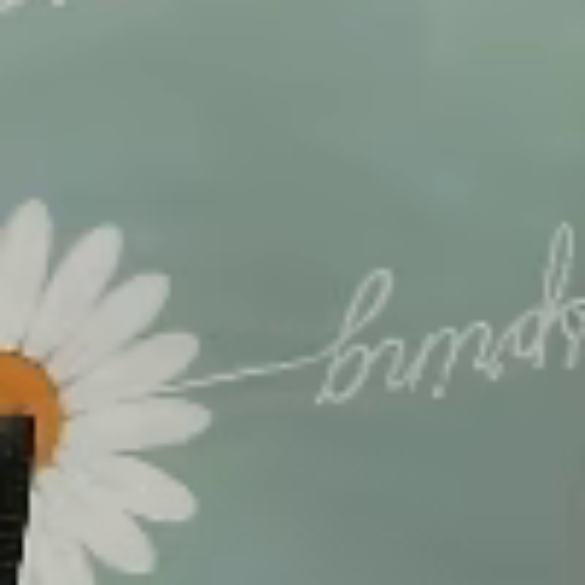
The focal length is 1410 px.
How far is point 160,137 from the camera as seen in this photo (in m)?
0.393

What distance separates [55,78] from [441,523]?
172 mm

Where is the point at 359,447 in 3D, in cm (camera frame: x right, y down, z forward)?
(2.0, 4.5, 41.2)

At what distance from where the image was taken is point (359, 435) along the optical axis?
412 mm

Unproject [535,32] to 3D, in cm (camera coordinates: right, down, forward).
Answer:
(7.6, -8.2, 43.6)

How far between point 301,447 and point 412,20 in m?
0.132

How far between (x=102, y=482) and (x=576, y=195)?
6.77 inches

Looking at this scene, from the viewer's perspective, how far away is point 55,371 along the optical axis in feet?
1.251

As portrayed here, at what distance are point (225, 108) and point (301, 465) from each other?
0.105 meters

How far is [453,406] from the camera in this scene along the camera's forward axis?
1.389 feet

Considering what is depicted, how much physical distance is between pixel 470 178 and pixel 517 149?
0.019 metres

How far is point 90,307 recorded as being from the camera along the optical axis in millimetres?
385

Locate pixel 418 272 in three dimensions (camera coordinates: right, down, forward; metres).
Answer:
(0.038, -0.006, 0.420)

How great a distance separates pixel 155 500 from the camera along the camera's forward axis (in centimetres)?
39.1

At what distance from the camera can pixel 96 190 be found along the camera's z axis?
386 mm

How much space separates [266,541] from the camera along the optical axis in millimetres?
402

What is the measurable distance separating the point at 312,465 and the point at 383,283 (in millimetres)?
57

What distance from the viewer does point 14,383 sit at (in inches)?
14.86
